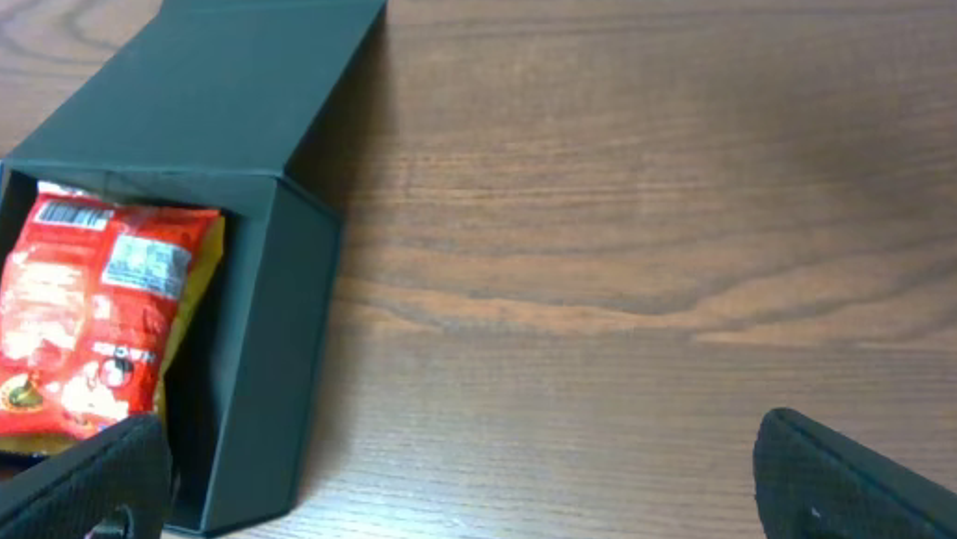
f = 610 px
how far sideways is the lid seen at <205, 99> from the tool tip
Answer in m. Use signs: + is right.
-0.158
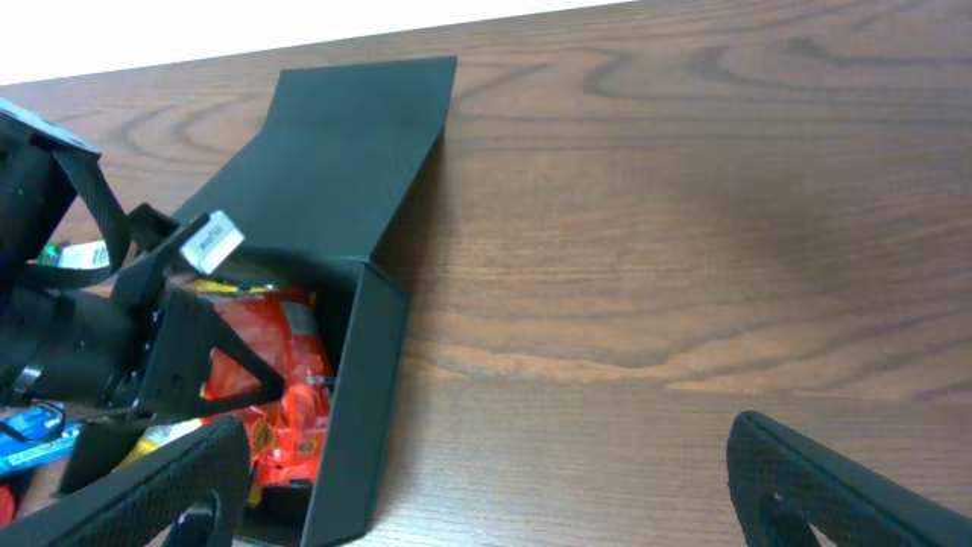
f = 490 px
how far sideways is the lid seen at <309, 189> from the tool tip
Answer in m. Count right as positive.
-0.142
